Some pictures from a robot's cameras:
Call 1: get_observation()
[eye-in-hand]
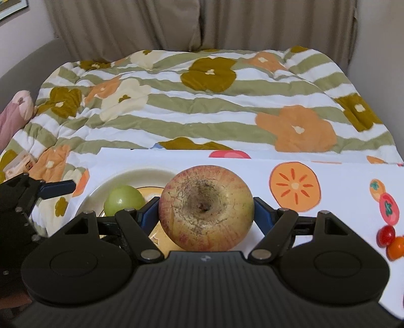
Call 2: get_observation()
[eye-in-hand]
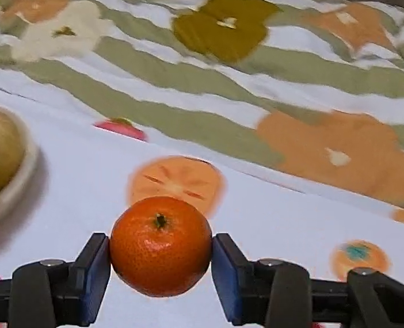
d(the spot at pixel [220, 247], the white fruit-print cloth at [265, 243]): 21 cm
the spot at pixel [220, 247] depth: 13 cm
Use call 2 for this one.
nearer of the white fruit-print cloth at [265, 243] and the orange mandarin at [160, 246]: The orange mandarin
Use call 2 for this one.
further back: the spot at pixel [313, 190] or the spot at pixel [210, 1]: The spot at pixel [210, 1]
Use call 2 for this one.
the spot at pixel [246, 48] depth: 88 cm
